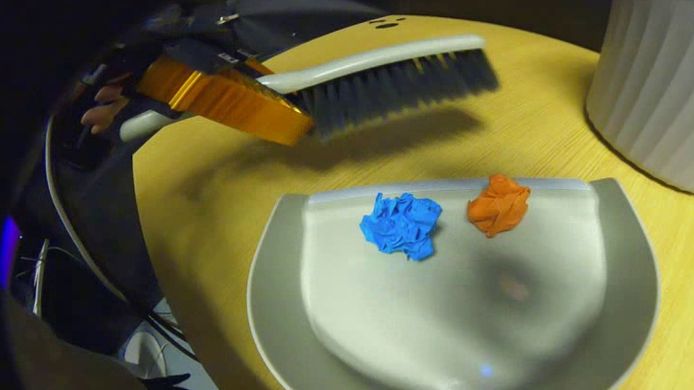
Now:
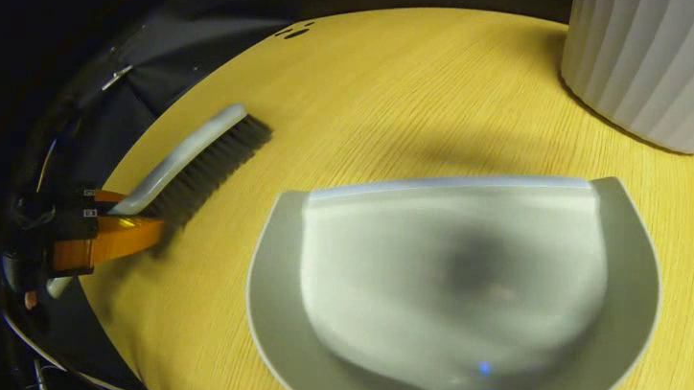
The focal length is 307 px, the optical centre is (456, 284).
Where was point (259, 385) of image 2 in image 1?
hidden
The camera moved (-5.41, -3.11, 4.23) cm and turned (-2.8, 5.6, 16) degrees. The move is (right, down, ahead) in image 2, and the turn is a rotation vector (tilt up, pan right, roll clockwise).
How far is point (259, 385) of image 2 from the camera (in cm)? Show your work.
Match in image 1: hidden, so can't triangulate
Estimated depth ≈ 13.7 cm
